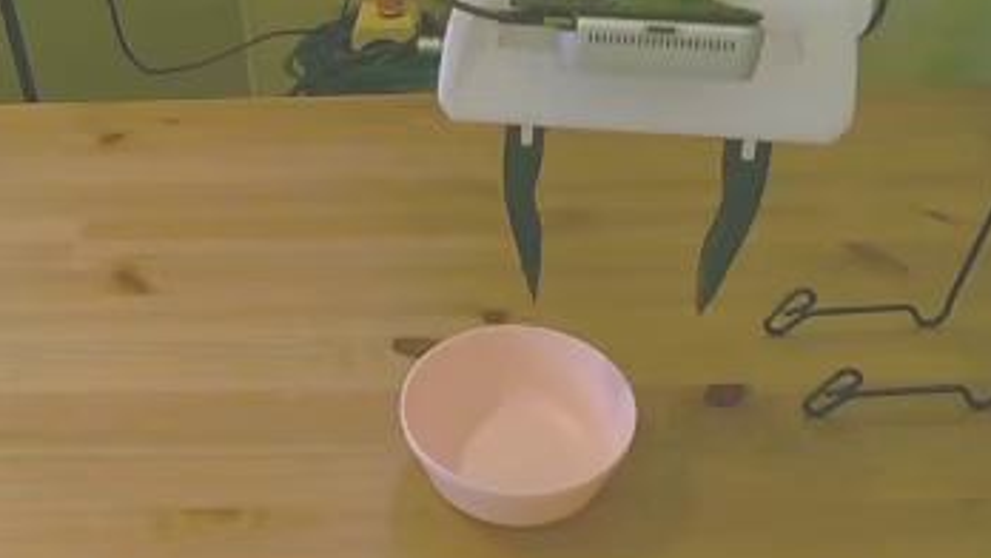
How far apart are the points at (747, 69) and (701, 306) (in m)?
0.127
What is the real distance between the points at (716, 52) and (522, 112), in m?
0.095
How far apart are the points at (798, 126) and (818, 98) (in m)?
0.016
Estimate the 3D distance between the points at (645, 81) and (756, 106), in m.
0.053
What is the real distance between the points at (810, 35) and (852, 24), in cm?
1.9
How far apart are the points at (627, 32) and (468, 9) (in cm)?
7.7
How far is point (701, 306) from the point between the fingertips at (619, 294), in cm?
4.2
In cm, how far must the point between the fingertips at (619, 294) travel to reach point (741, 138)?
10.5
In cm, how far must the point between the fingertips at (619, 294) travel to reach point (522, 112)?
11.8
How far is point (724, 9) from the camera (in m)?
0.524
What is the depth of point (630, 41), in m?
0.538
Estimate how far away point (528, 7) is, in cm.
53.5
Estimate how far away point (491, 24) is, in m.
0.543
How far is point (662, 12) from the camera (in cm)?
51.6
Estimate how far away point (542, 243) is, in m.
0.583
